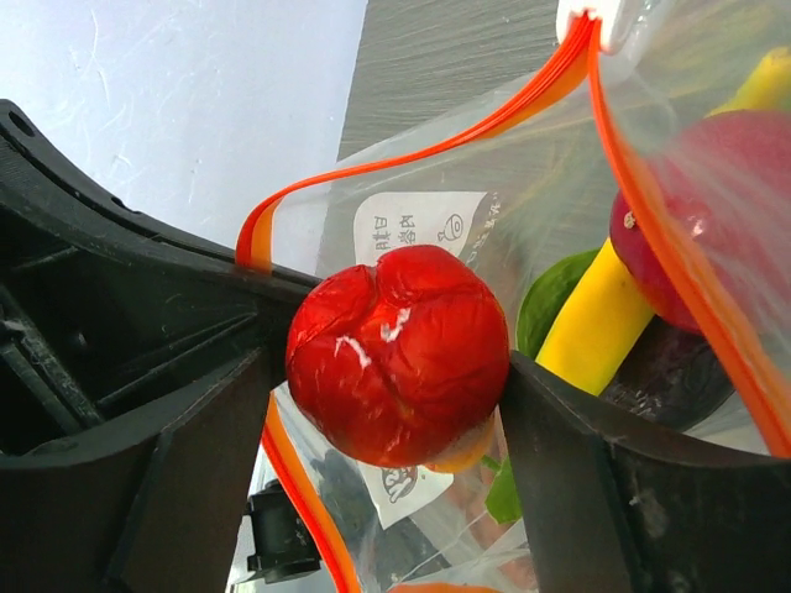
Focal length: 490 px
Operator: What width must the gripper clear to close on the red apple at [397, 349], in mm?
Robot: The red apple at [397, 349] measures 59 mm across.
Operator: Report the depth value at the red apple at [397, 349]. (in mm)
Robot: Along the camera's viewing axis, the red apple at [397, 349] is 118 mm out.
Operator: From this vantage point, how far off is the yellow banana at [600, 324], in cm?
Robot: From the viewpoint of this photo, the yellow banana at [600, 324] is 20.4 cm away.
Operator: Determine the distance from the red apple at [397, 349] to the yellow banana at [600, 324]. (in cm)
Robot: Between the red apple at [397, 349] and the yellow banana at [600, 324], the distance is 12.3 cm.
